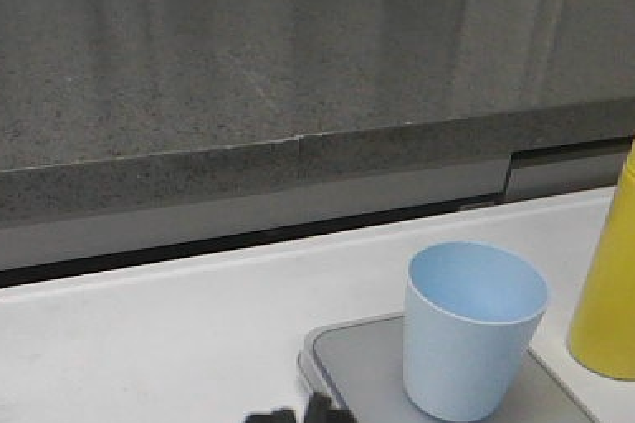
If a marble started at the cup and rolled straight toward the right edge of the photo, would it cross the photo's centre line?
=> No.
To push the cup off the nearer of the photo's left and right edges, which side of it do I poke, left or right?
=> Left.
